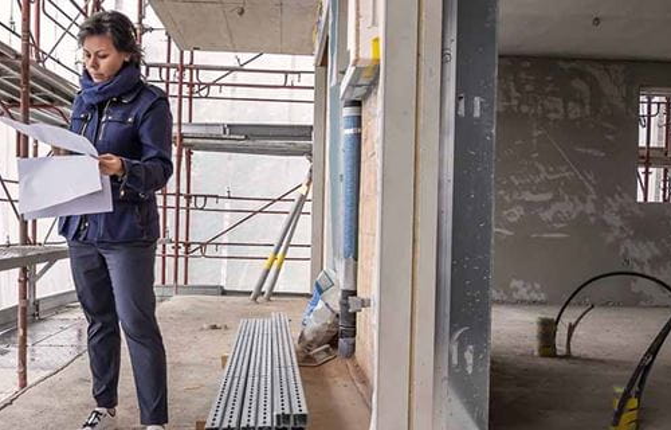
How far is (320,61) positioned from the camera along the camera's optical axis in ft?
17.8

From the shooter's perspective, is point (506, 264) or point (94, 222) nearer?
point (94, 222)

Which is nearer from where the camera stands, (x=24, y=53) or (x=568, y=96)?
(x=24, y=53)

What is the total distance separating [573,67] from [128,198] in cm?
649

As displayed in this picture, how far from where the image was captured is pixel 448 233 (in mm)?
1746

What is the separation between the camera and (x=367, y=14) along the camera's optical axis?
202 cm

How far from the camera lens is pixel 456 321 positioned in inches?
69.1

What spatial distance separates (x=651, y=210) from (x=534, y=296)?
165 cm

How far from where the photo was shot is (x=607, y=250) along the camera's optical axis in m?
7.20

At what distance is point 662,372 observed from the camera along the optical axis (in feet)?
11.5

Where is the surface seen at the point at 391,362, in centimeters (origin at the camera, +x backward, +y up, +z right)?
(-173, -41, 15)

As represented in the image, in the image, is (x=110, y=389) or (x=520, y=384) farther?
(x=520, y=384)

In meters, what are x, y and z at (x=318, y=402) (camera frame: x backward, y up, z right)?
(-2.57, -0.78, -0.07)

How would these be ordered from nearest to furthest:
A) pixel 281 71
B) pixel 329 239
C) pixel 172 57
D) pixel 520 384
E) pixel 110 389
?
1. pixel 110 389
2. pixel 520 384
3. pixel 329 239
4. pixel 281 71
5. pixel 172 57

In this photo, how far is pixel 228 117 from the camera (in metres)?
10.00

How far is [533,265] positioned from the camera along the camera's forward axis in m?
7.14

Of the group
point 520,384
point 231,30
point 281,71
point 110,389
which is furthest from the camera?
point 281,71

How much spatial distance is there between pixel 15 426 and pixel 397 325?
1426mm

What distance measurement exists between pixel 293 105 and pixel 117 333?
824cm

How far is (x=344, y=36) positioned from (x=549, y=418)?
2.25 metres

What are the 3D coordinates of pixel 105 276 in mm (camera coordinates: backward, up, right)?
(-2000, -198, -747)

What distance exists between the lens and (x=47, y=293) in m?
8.66

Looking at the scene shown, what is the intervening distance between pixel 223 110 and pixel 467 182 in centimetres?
877
